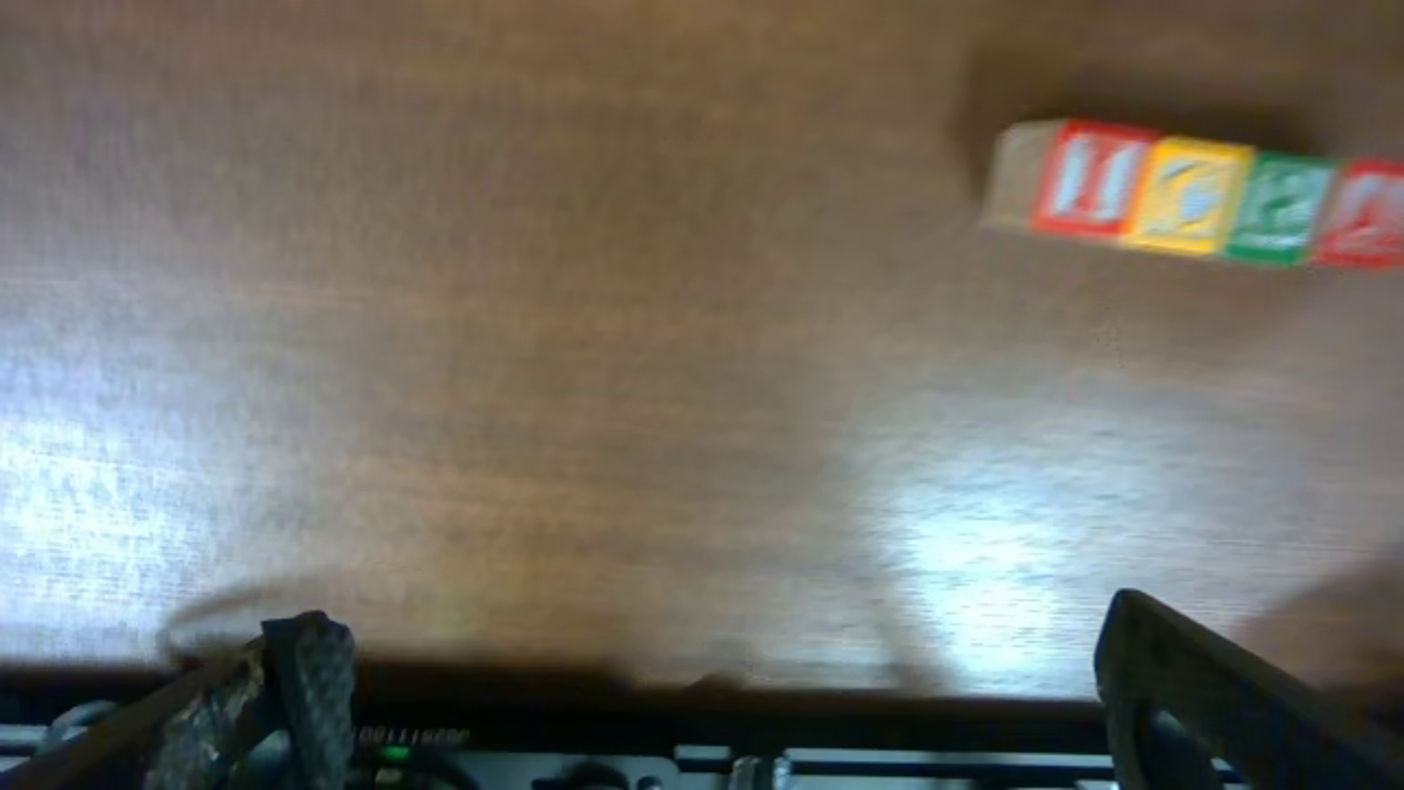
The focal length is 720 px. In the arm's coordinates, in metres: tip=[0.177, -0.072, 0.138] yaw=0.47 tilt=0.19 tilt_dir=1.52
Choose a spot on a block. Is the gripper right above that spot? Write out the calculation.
Block: at (1196, 167)
Where the gripper would land: (657, 368)
Gap right in the image ≈ 0.155 m
Gap up in the image ≈ 0.066 m
Image right, in the arm's axes = (cos(yaw), sin(yaw)) = (cos(0.47), sin(0.47)) = (0.892, 0.453)
Image up, in the arm's axes = (-sin(yaw), cos(yaw)) = (-0.453, 0.892)
Move = gap right × image right + gap up × image up = 0.155 × (0.892, 0.453) + 0.066 × (-0.453, 0.892) = (0.108, 0.129) m
New position = tip + move = (0.177, -0.072) + (0.108, 0.129) = (0.285, 0.057) m
Length of the move = √(0.108² + 0.129²) = 0.168 m
Lined up (within 0.02 m)? 0.168 ≥ 0.02, so no
